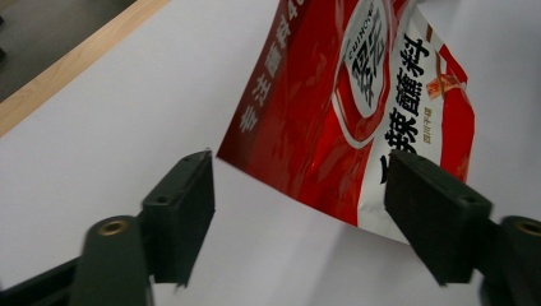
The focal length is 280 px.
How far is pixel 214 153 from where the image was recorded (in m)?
0.264

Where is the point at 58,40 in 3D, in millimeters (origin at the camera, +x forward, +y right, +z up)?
(1417, -1099, 584)

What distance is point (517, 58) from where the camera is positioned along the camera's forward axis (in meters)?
0.291

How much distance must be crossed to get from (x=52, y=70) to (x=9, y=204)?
21.4cm

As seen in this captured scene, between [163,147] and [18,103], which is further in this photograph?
[18,103]

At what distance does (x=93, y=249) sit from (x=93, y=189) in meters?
0.235

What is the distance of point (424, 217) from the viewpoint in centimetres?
8.0

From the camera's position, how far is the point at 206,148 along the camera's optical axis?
268 mm

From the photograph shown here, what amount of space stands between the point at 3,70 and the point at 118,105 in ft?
5.072

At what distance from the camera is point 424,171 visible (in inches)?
3.23

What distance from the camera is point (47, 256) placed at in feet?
0.747

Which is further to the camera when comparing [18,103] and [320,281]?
[18,103]

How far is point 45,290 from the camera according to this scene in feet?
0.191

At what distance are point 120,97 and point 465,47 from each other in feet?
1.286

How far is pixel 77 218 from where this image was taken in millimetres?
243

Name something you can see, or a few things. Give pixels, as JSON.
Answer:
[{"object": "glossy red-and-white foil seasoning pouch", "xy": [356, 109]}]

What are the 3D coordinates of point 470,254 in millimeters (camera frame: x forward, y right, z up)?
(69, 50, -26)

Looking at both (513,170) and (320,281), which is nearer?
(320,281)
